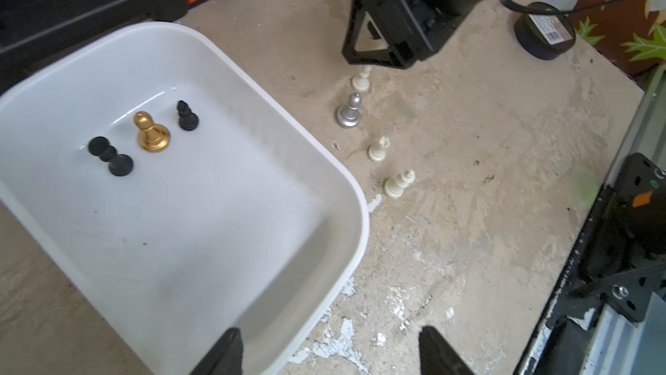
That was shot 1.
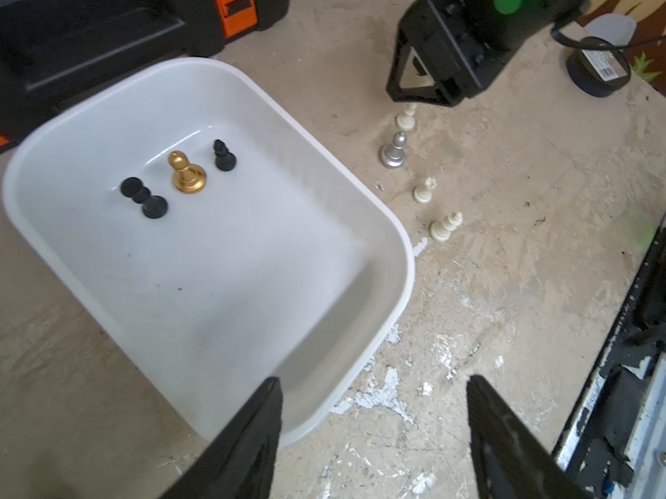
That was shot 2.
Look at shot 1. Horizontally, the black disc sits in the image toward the right.
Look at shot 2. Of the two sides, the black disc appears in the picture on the right.
